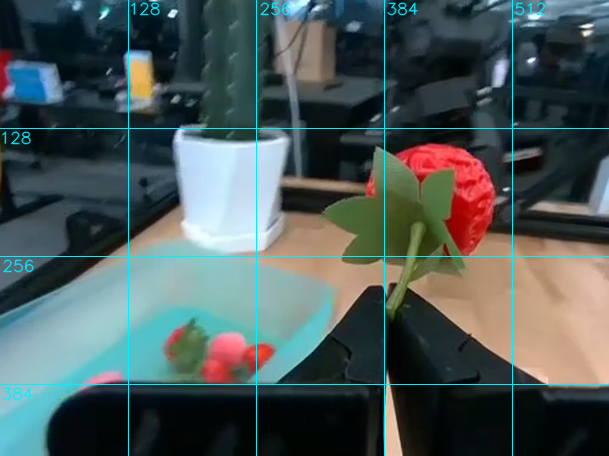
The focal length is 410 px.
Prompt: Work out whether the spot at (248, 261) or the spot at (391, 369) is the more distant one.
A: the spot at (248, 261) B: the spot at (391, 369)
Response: A

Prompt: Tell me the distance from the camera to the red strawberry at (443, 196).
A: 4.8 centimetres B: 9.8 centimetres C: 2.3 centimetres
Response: B

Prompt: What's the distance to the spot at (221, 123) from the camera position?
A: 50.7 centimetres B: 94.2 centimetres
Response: A

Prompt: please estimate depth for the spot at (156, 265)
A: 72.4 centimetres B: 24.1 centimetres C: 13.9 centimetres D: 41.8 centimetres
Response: D

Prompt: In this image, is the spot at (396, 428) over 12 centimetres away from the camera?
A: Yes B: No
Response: A

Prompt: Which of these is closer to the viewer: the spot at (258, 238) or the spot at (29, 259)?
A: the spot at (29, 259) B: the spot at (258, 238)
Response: B

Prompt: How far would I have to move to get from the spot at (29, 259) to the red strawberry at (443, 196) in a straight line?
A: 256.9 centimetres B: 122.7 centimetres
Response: A

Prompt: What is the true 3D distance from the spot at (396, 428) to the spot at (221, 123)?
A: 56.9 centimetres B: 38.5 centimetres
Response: B

